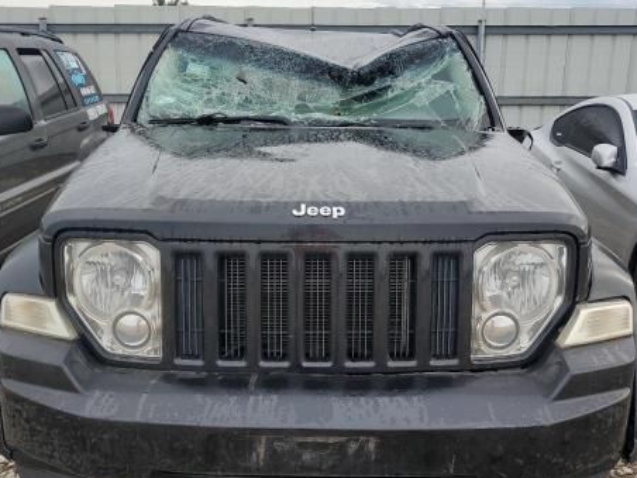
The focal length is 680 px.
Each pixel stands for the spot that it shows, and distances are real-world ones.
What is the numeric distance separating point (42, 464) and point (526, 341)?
1.47 m

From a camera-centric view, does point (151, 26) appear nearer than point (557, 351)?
No

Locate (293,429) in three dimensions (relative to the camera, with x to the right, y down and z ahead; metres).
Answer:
(-0.07, 0.52, 1.85)

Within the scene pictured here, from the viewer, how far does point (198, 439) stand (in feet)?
6.08

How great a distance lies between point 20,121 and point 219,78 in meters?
1.60

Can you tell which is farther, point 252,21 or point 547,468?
point 252,21

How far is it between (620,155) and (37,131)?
427 cm

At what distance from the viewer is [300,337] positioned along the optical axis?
199 cm

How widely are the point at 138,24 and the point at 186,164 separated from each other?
10.4 m

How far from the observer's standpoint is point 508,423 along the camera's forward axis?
1870mm

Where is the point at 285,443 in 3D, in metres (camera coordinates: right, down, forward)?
(-0.09, 0.56, 1.87)

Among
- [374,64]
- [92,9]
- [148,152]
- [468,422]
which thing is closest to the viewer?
[468,422]

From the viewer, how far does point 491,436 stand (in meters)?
1.86

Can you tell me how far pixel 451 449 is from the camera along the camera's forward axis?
186cm

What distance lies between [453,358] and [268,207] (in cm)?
71

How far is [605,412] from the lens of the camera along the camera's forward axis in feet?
6.39

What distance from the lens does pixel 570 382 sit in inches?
76.4

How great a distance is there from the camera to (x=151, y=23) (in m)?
11.8

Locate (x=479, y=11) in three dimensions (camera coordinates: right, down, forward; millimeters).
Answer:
(2802, -3941, 11837)

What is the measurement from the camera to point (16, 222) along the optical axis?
182 inches

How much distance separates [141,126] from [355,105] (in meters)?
1.00

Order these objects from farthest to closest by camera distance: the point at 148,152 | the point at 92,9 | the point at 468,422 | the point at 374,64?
the point at 92,9
the point at 374,64
the point at 148,152
the point at 468,422

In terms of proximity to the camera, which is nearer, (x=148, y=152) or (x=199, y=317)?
(x=199, y=317)
